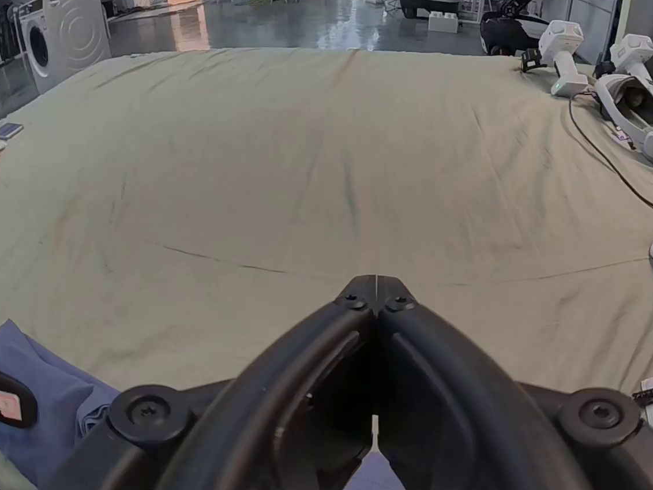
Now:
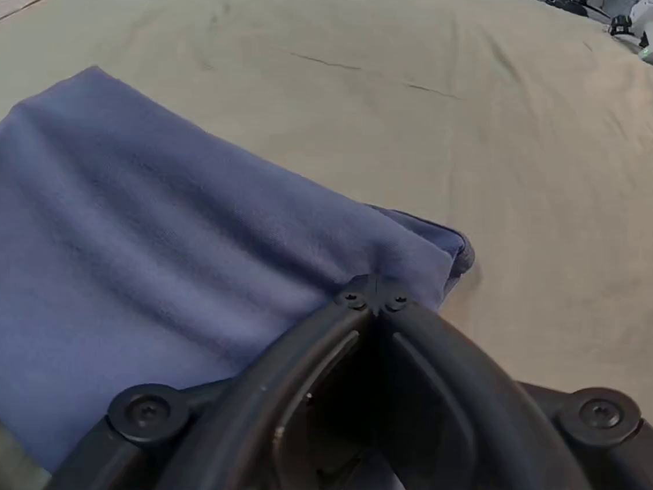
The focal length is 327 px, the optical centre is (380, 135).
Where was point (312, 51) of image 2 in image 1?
[179, 237]
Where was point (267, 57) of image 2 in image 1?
[148, 251]
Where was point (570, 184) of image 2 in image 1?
hidden
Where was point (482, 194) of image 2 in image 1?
hidden
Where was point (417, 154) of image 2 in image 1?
[235, 340]
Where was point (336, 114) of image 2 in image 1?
[186, 309]
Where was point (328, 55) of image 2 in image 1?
[190, 240]
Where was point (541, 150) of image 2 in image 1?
hidden
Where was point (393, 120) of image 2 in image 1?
[223, 309]
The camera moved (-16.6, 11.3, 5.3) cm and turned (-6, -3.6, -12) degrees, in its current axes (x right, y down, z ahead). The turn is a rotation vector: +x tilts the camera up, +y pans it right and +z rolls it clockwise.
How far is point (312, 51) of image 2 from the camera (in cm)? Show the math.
In image 1: (179, 237)
Lens distortion: too large to triangulate
Depth by eye ≈ 29.4 cm
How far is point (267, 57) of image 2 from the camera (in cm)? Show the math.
In image 1: (148, 251)
Lens distortion: too large to triangulate
Depth by eye ≈ 27.3 cm
